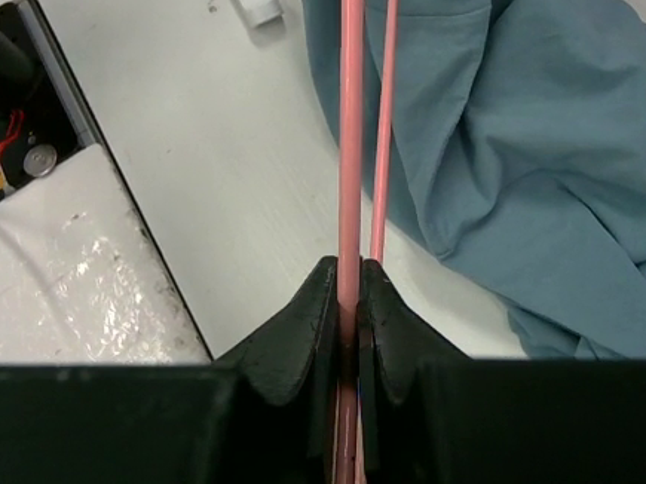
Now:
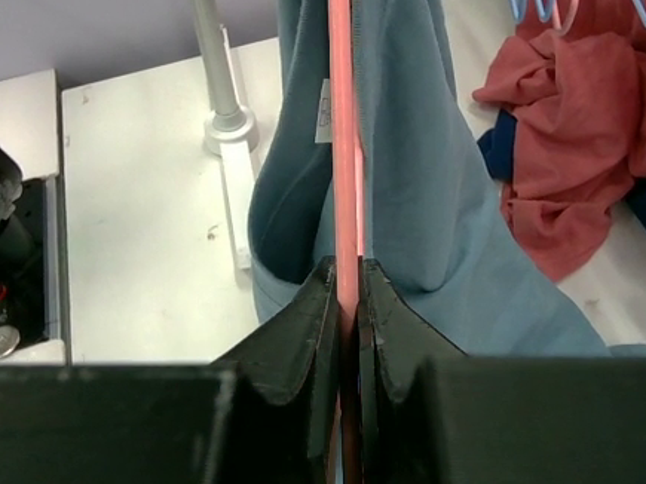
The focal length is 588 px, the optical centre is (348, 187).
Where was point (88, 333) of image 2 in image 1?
[122, 132]
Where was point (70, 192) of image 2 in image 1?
[48, 9]
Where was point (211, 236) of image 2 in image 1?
[213, 9]
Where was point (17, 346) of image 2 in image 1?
[56, 162]
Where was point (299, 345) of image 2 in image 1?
on the gripper
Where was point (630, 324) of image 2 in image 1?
out of view
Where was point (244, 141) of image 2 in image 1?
out of view
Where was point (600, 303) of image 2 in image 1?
out of view
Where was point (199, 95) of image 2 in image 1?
out of view
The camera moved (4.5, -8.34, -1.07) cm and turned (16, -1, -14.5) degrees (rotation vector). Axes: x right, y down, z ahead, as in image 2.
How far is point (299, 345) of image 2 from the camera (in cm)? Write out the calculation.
Same point in image 1: it moves with the camera, so can't triangulate
Depth ≈ 8.9 cm
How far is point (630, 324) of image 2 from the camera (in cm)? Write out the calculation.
Same point in image 1: out of view, so can't triangulate
Depth ≈ 49.6 cm
